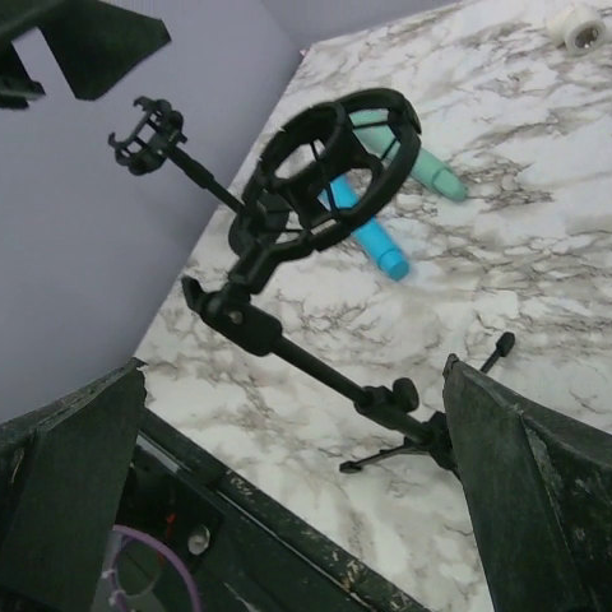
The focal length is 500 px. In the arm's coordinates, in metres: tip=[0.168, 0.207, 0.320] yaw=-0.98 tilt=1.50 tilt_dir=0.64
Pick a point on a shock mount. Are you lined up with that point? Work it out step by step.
Shock mount: pixel (263, 239)
Going straight down, the gripper lands at: (556, 537)
Offset right in the picture ≈ -0.034 m
Offset up in the picture ≈ 0.091 m
Picture right, in the arm's axes = (cos(yaw), sin(yaw)) = (cos(-0.98), sin(-0.98)) = (0.557, -0.830)
Picture up, in the arm's axes = (-sin(yaw), cos(yaw)) = (0.830, 0.557)
Move = offset right * picture right + offset up * picture up = -0.034 * (0.557, -0.830) + 0.091 * (0.830, 0.557) = (0.057, 0.079) m
New position = tip + move = (0.168, 0.207) + (0.057, 0.079) = (0.225, 0.286) m
Distance to move = sqrt(0.057^2 + 0.079^2) = 0.097 m
Lined up (within 0.02 m)? 0.097 >= 0.02, so no
